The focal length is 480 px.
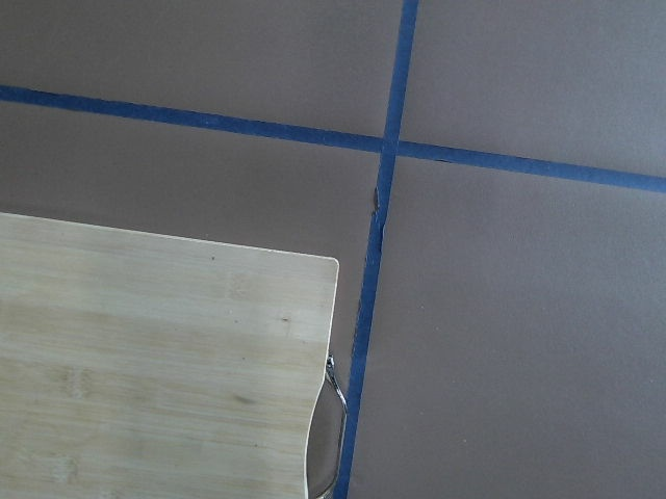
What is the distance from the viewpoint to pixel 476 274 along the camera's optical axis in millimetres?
329

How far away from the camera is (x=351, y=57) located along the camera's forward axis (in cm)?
32.3

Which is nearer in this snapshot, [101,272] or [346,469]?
[101,272]

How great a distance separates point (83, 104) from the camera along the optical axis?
32.1 centimetres

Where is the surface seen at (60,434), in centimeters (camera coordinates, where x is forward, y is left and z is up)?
(31.2, 17.8, -12.1)

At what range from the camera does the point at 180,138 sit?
0.32 meters

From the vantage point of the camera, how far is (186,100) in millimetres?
322

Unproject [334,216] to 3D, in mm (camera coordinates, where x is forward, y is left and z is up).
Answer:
(326, 0, 21)

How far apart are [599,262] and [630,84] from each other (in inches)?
4.86

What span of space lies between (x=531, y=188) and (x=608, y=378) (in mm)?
143

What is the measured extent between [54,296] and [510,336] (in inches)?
11.94

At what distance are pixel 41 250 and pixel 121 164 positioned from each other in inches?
2.93

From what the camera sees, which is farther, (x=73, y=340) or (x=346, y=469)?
(x=346, y=469)

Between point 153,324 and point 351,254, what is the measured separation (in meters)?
0.14

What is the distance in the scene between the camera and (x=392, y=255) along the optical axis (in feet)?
1.07

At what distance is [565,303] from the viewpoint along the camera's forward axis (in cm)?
33.2

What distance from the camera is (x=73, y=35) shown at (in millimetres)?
319

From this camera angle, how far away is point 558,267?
33.1cm

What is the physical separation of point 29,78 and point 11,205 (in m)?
0.09

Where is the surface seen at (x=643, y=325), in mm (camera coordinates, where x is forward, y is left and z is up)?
(333, -215, -54)

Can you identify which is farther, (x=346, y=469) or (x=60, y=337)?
(x=346, y=469)
